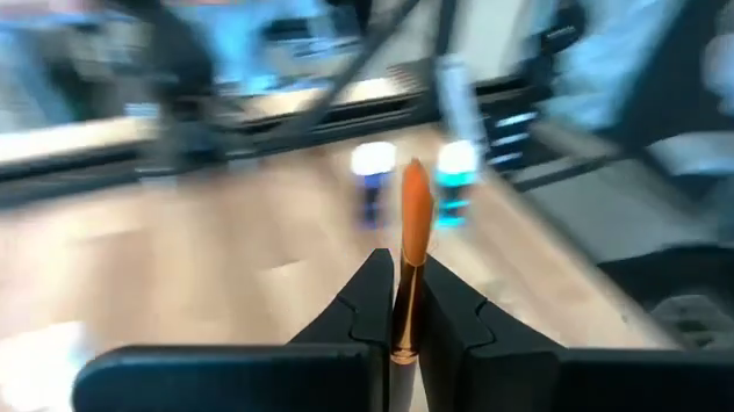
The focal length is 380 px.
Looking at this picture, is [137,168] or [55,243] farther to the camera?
[137,168]

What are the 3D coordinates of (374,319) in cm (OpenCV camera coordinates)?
(0.1, 2.0, 6.6)

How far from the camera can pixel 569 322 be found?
355 mm

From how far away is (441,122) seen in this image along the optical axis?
0.630m

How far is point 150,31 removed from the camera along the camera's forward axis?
0.396 metres

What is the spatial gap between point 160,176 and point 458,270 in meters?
0.395

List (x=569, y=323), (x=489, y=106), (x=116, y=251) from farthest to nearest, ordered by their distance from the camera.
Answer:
(x=489, y=106), (x=116, y=251), (x=569, y=323)

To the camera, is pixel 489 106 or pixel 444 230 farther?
pixel 489 106

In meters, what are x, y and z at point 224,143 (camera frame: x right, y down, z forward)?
(-0.191, -0.084, 0.503)

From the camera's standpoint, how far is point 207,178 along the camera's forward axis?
50.0 cm

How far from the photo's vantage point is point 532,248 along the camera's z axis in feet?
1.392

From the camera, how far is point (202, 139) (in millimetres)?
485

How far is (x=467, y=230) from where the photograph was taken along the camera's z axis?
44.3 centimetres

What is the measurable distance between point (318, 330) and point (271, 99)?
0.619 m

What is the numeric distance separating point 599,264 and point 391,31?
1.270 feet

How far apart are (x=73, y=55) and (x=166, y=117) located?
1632mm

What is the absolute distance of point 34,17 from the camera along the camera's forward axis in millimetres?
1166

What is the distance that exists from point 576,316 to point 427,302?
13.85 inches

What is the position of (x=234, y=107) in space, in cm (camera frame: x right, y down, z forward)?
(-18.1, -13.4, 51.0)

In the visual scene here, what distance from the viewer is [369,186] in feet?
1.311

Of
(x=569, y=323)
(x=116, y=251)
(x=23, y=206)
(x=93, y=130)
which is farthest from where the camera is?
(x=93, y=130)

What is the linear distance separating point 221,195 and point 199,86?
13.3 centimetres

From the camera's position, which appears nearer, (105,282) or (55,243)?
(105,282)
